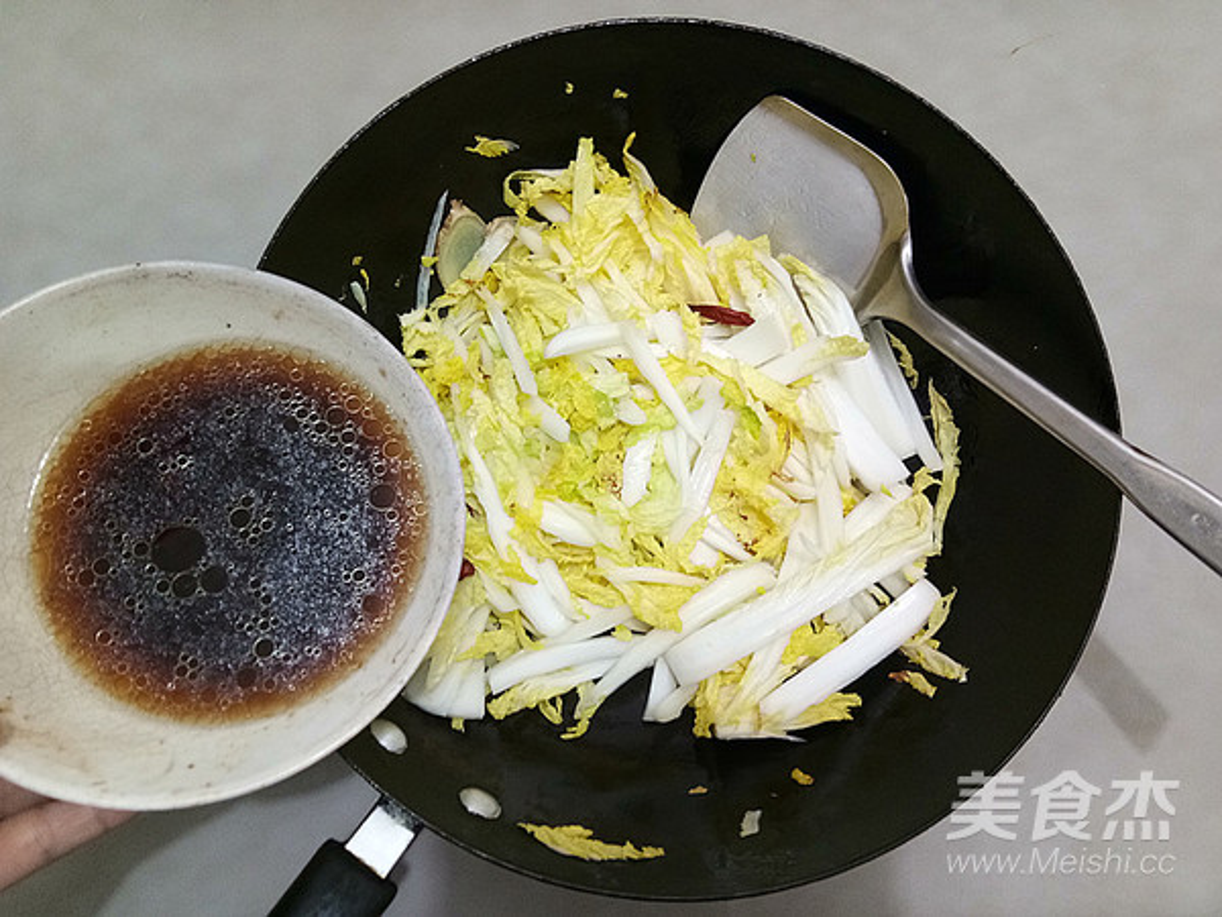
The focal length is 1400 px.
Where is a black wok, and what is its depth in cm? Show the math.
Location: (988, 534)
Edge pixels: (634, 21), (866, 858)
Apparent size = sqrt((866 - 634)^2 + (858 - 21)^2) = 869 px
Actual size: about 30.4 cm
Distance = focal length * actual size / apparent size = 1400 * 30.4 / 869 = 49.0 cm
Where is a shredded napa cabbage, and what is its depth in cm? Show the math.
Location: (671, 469)
Edge pixels: (481, 151), (817, 720)
Apparent size = sqrt((817 - 481)^2 + (720 - 151)^2) = 661 px
Actual size: about 23.3 cm
Distance = focal length * actual size / apparent size = 1400 * 23.3 / 661 = 49.3 cm
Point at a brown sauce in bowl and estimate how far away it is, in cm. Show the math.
Location: (227, 532)
Edge pixels: (51, 626), (406, 439)
Apparent size = sqrt((406 - 51)^2 + (626 - 439)^2) = 401 px
Actual size: about 12.1 cm
Distance = focal length * actual size / apparent size = 1400 * 12.1 / 401 = 42.2 cm
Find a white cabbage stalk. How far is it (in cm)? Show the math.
Location: (854, 655)
Edge pixels: (764, 718), (937, 591)
Apparent size = sqrt((937 - 764)^2 + (718 - 591)^2) = 215 px
Actual size: about 7.5 cm
Distance = focal length * actual size / apparent size = 1400 * 7.5 / 215 = 48.8 cm
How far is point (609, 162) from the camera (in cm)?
52.6
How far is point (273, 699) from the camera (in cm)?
41.2
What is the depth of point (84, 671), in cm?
40.8
